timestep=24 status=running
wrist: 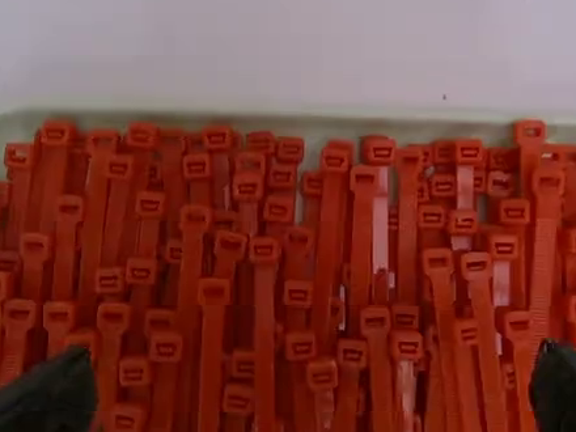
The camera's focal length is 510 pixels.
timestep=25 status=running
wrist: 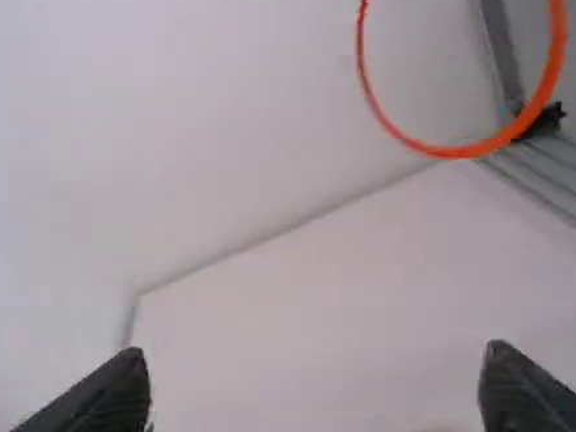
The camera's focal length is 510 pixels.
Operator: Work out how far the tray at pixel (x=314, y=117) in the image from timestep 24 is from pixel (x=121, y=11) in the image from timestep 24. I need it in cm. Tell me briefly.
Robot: ~8.3 centimeters
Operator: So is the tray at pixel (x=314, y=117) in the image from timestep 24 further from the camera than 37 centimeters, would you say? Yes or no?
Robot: No
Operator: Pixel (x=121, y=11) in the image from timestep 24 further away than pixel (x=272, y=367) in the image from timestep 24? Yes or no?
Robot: Yes
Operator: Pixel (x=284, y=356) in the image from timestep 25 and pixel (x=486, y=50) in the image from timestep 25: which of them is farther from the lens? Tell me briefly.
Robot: Looks like pixel (x=486, y=50) in the image from timestep 25.
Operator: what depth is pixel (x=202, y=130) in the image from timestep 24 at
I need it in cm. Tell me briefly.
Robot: Estimated at 17.0 centimeters.
